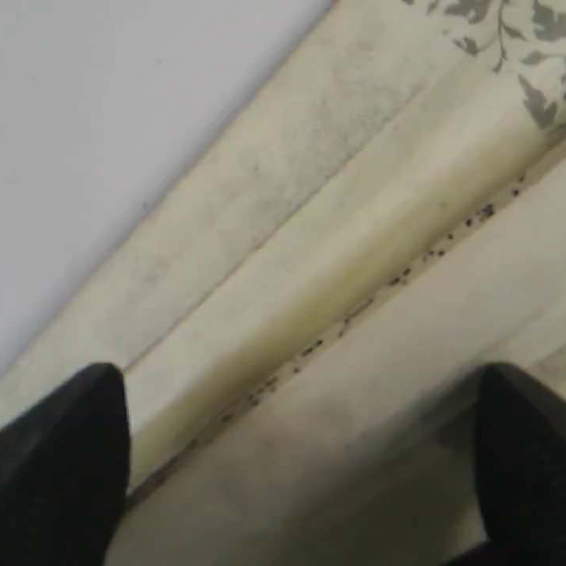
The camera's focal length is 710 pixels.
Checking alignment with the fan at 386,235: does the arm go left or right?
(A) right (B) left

(A) right

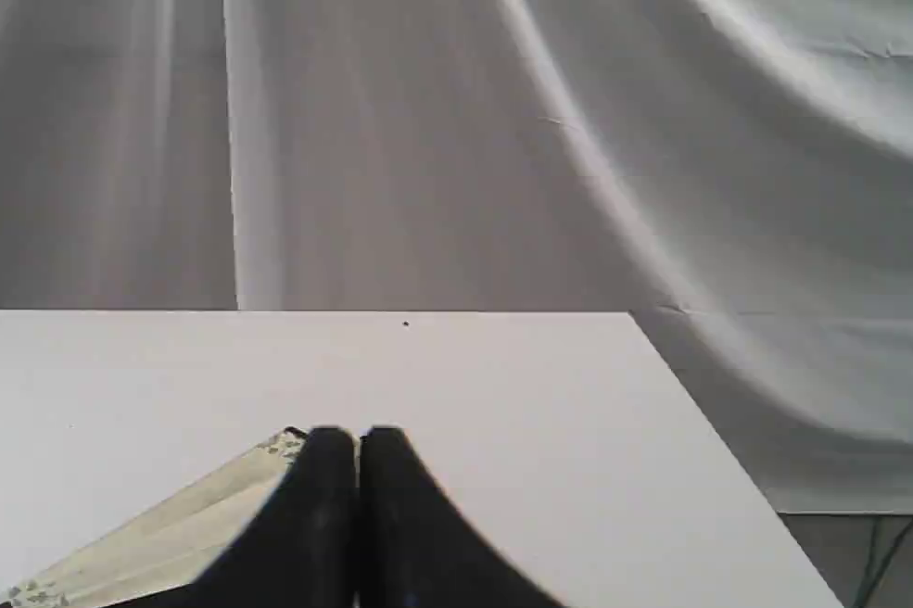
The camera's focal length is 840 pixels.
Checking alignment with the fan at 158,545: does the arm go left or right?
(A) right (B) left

(B) left

